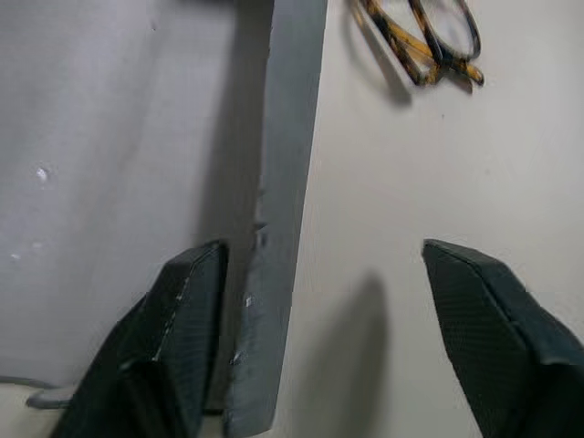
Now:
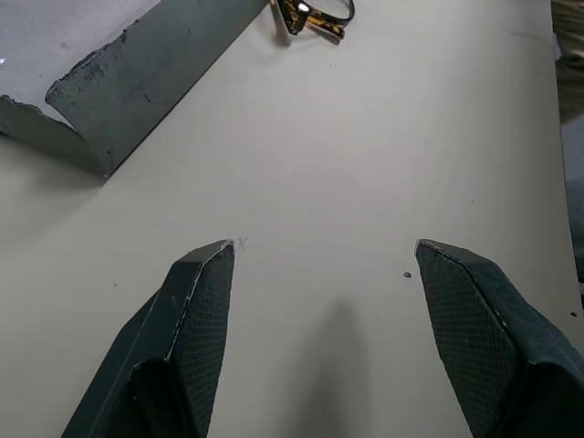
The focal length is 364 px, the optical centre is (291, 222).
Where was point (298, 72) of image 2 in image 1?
[398, 137]
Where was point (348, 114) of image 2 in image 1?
[488, 193]
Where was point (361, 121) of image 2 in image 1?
[509, 201]
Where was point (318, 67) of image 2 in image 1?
[418, 122]
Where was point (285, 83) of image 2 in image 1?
[390, 161]
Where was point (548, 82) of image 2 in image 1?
out of view
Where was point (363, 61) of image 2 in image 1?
[467, 99]
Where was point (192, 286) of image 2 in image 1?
on the gripper
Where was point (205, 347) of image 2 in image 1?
on the gripper
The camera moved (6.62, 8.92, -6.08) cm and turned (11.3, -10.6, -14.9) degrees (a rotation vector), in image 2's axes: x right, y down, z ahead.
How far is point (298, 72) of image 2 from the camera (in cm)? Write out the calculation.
Same point in image 1: (398, 137)
Lens distortion: small
Without the rotation = (398, 137) rotated by (-11.3, 10.6, 14.9) degrees = (483, 247)
Shift in x = 483 - 298 = 185 px
Pixels from centre = 483 - 291 = 192 px
Depth = (focal length × move right - pixels from centre × move ahead) / shift = (364 × 6.62 - 192 × (-6.08)) / 185 = (2409.68 - (-1167.36)) / 185 = 3577.04 / 185 = 19.3 cm
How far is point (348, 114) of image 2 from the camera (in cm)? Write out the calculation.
Same point in image 1: (488, 193)
Lens distortion: small
Without the rotation = (488, 193) rotated by (-11.3, 10.6, 14.9) degrees = (582, 335)
Shift in x = 582 - 348 = 234 px
Pixels from centre = 582 - 291 = 291 px
Depth = (focal length × move right - pixels from centre × move ahead) / shift = (364 × 6.62 - 291 × (-6.08)) / 234 = (2409.68 - (-1769.28)) / 234 = 4178.96 / 234 = 17.9 cm
